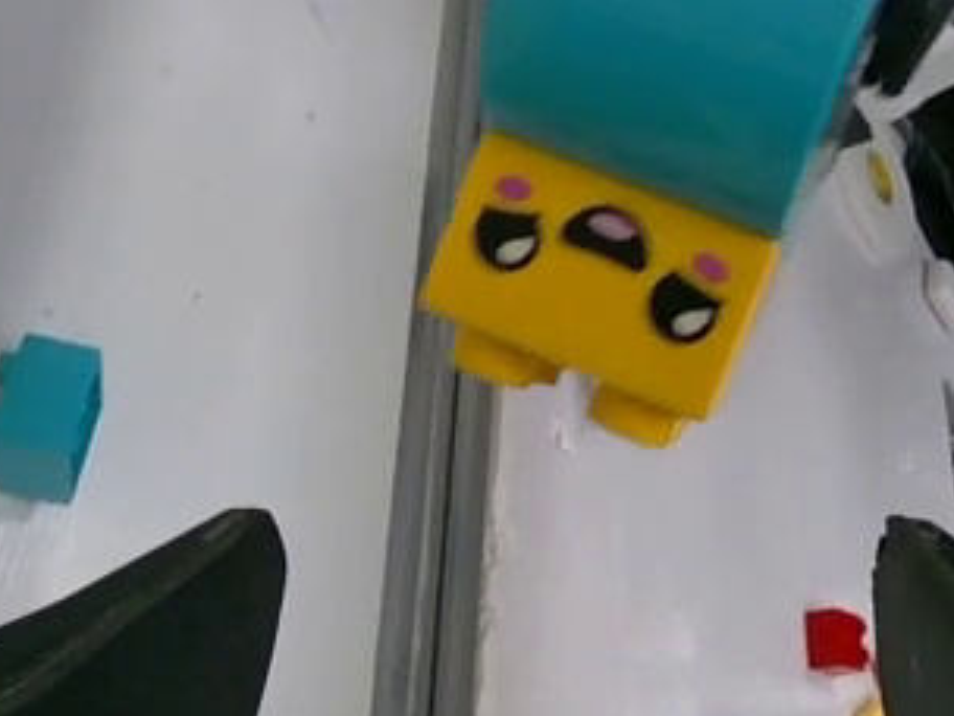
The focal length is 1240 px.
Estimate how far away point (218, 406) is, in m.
0.384
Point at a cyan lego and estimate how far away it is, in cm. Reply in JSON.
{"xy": [36, 428], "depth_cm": 29.9}
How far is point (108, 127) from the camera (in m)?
0.377
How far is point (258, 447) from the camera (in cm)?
39.4
